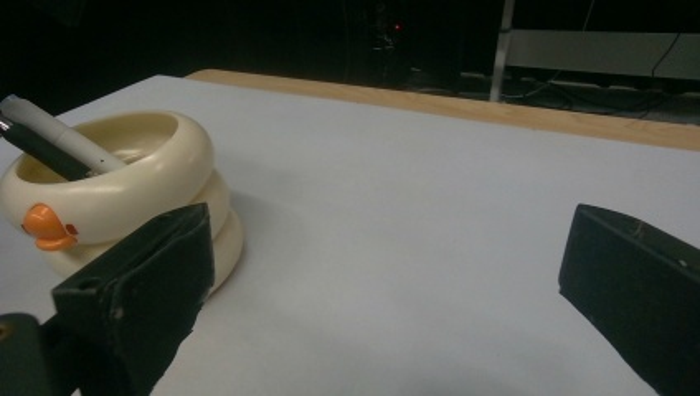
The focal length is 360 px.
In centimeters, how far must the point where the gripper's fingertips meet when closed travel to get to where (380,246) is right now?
13.8

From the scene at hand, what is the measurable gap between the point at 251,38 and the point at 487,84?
1253 mm

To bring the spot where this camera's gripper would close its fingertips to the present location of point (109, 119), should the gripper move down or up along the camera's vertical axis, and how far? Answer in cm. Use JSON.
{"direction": "up", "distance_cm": 5.5}

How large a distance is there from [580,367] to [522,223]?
0.103 metres

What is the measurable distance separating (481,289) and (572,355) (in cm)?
5.3

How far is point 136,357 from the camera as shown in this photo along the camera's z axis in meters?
0.057

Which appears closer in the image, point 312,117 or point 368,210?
point 368,210

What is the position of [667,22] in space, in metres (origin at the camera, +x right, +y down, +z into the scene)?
(1.253, -0.692, 1.407)

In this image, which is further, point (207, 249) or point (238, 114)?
point (238, 114)

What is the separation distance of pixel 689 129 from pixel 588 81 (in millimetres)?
1819

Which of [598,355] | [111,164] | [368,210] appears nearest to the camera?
[598,355]

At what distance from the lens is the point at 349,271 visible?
0.760ft

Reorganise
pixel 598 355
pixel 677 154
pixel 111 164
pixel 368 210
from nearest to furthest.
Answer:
pixel 598 355, pixel 111 164, pixel 368 210, pixel 677 154

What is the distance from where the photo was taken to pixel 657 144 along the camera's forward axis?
345 mm

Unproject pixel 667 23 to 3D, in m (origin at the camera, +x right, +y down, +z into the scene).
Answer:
(1.254, -0.686, 1.409)

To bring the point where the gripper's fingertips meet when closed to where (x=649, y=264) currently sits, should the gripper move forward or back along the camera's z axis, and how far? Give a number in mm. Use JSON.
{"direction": "back", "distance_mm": 48}

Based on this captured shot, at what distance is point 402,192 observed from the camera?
0.960 feet

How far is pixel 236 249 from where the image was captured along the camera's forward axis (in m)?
0.235

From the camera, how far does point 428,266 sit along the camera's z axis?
22.9 centimetres

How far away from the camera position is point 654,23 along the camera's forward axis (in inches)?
56.18

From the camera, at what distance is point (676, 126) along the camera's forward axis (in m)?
0.372

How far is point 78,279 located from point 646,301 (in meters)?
0.097

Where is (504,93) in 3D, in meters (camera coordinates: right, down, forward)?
(0.808, -0.546, 1.866)

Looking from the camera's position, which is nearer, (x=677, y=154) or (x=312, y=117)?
(x=677, y=154)

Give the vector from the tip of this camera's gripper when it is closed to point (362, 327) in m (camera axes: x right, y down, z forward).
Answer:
(-0.002, 0.065, 0.086)

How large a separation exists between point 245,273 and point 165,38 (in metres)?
1.010

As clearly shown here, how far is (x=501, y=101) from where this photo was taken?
5.820ft
